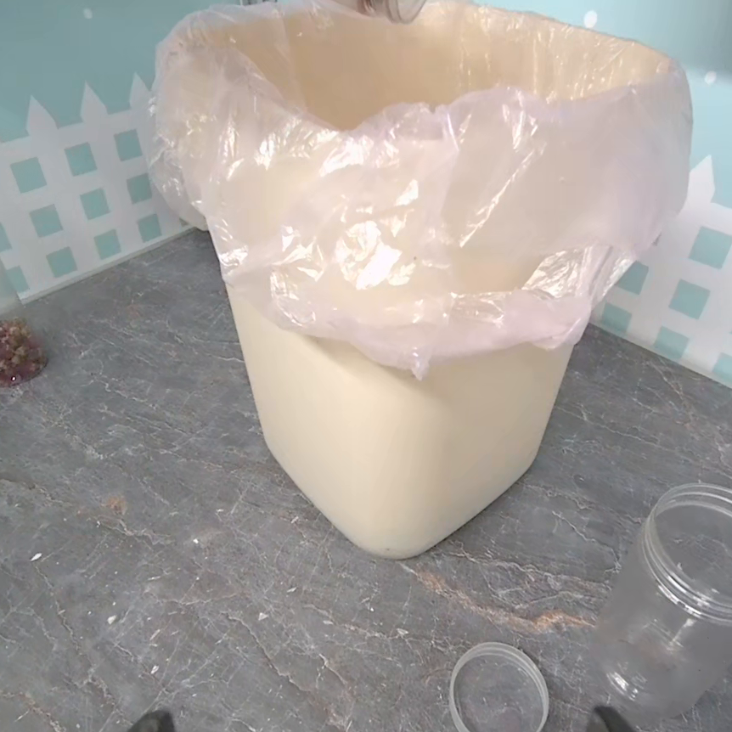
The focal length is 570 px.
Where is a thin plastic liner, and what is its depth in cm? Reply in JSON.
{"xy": [427, 179], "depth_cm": 18.6}
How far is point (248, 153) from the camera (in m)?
0.22
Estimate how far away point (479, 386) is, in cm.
29.8
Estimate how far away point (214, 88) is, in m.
0.24
